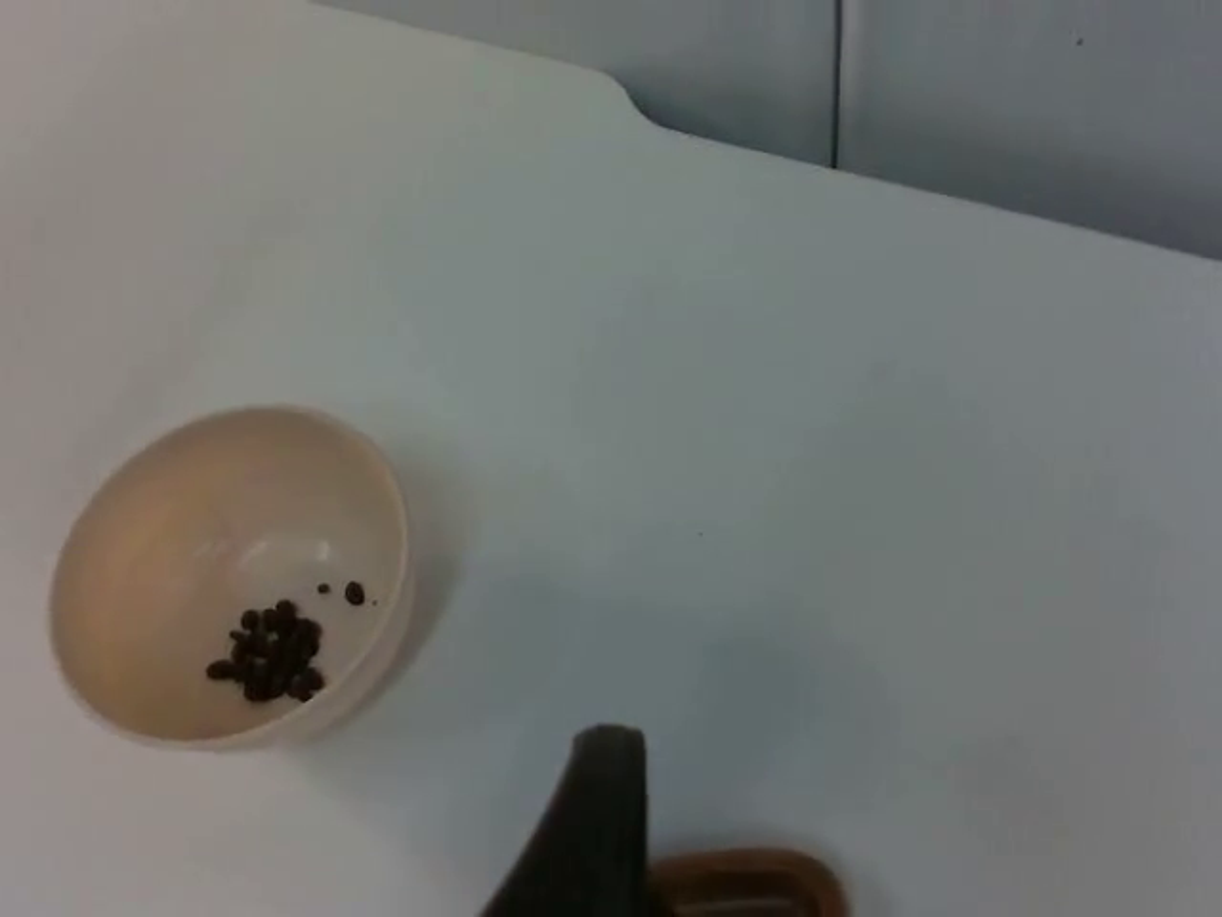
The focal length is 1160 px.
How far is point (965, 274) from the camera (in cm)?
56.1
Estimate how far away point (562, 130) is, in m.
0.649
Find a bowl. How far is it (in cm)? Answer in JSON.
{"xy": [256, 507], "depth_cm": 52.5}
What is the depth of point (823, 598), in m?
0.490
